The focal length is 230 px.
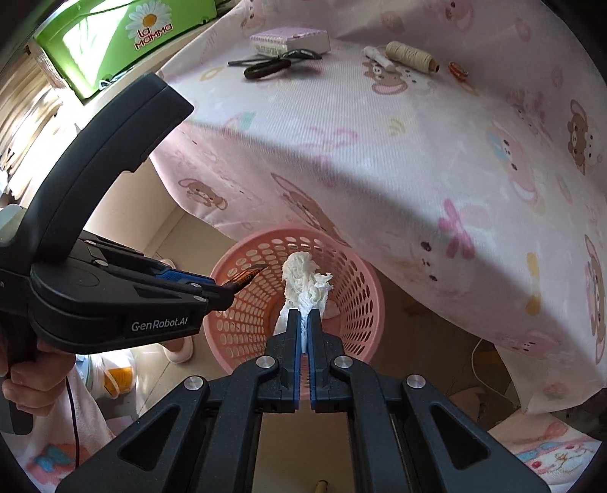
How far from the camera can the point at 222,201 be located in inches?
14.75

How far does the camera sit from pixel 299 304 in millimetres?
136

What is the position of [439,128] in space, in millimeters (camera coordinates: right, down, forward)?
(88, -82, 115)

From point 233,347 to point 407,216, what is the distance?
0.313 meters

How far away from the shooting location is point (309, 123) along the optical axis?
0.122 m

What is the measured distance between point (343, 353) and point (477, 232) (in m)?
0.083

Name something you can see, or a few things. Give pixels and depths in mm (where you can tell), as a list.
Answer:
- checked box (292, 40)
- crumpled white tissue (305, 281): 145 mm
- small white roll (378, 57)
- pink bear-print cloth (379, 152): 109 mm
- green bin (114, 42)
- thread spool (410, 57)

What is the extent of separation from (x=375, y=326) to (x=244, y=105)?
279 mm

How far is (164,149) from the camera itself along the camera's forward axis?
10.00 inches

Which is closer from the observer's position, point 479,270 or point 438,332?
point 479,270

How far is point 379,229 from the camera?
12.0cm

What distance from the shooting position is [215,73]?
0.177m

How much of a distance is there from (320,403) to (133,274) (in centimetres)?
9.7

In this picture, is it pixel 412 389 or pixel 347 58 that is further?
pixel 347 58

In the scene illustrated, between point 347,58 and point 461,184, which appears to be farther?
point 347,58

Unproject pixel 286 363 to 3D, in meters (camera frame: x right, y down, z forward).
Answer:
(-0.006, 0.040, 0.080)

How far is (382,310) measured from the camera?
28.0 cm

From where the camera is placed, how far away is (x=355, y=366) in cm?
7.5
